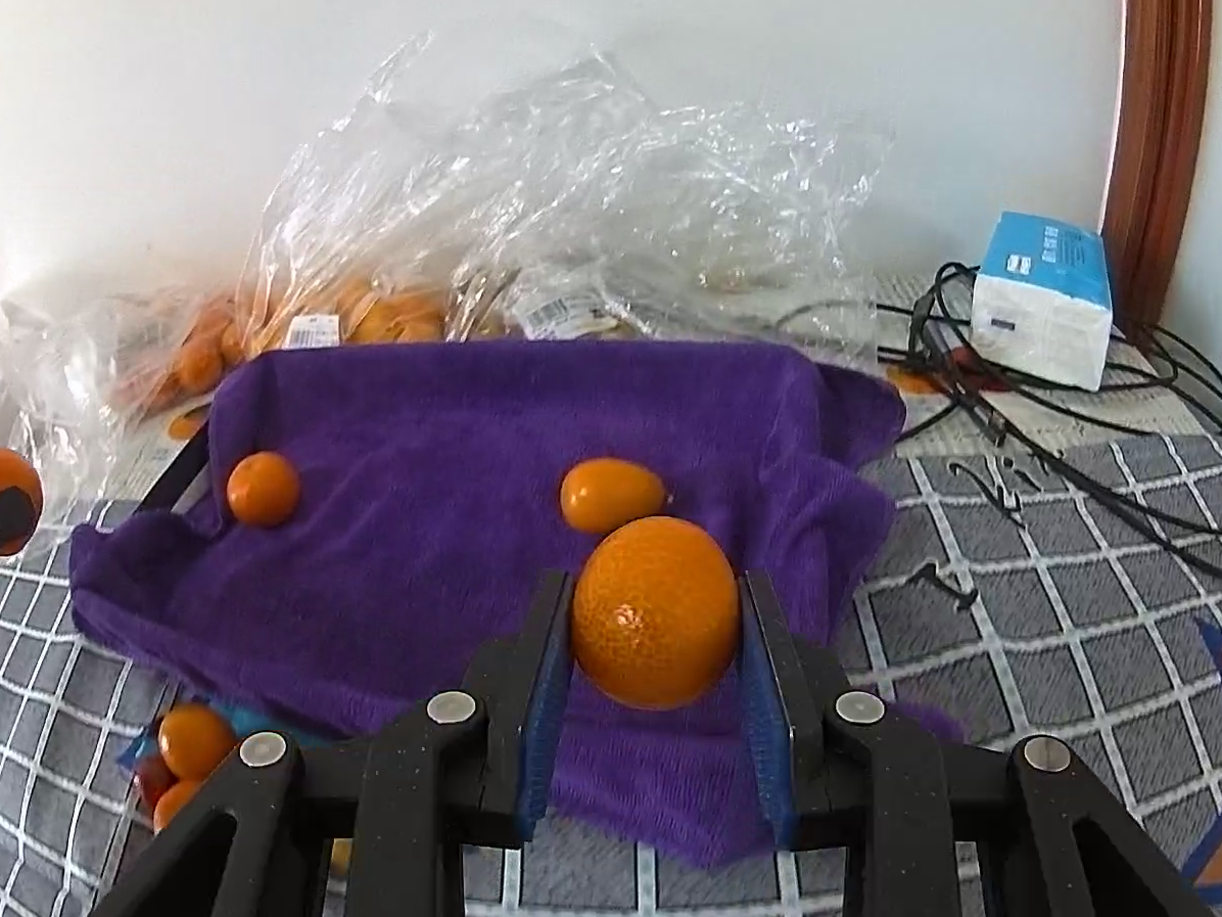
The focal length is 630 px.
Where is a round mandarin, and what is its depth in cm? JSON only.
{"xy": [656, 592], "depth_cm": 10.3}
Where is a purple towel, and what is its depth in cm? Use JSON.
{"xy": [418, 542], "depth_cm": 26.5}
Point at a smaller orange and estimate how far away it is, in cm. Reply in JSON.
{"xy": [265, 487], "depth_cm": 26.6}
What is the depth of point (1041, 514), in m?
0.25
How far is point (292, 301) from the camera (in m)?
0.39
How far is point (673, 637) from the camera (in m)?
0.10
